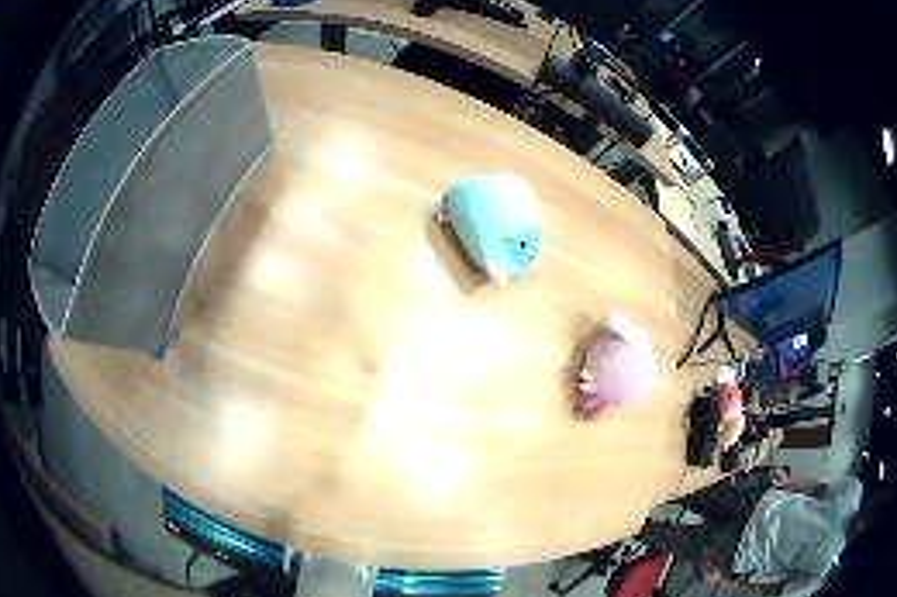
The soft teal plush toy at 495,212 is roughly 12.2 centimeters across.
The soft teal plush toy at 495,212 sits 26.9 centimeters from the camera.
